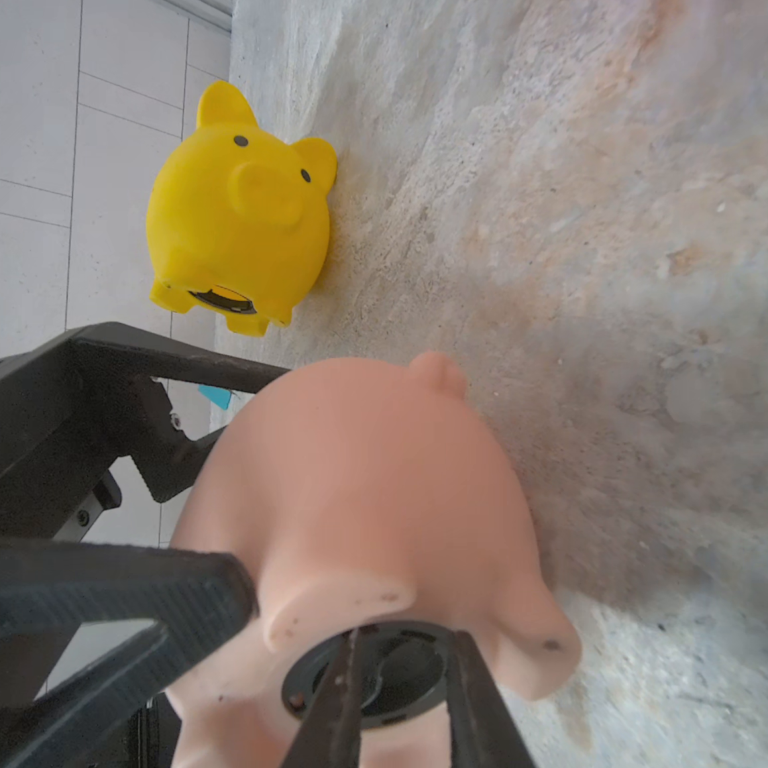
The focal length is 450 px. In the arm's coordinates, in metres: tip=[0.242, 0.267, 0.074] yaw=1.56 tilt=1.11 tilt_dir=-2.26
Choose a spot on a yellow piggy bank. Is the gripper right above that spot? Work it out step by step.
Yellow piggy bank: pixel (237, 203)
Going straight down, the gripper lands at: (590, 603)
Offset right in the image ≈ -0.148 m
Offset up in the image ≈ 0.162 m
Image right, in the arm's axes = (cos(yaw), sin(yaw)) = (cos(1.56), sin(1.56)) = (0.011, 1.000)
Image up, in the arm's axes = (-sin(yaw), cos(yaw)) = (-1.000, 0.011)
Move = offset right × image right + offset up × image up = -0.148 × (0.011, 1.000) + 0.162 × (-1.000, 0.011) = (-0.164, -0.146) m
Goal = tip + move = (0.242, 0.267) + (-0.164, -0.146) = (0.078, 0.121) m
Length of the move = √((-0.164)² + (-0.146)²) = 0.220 m
Lined up (within 0.02 m)? 0.220 ≥ 0.02, so no
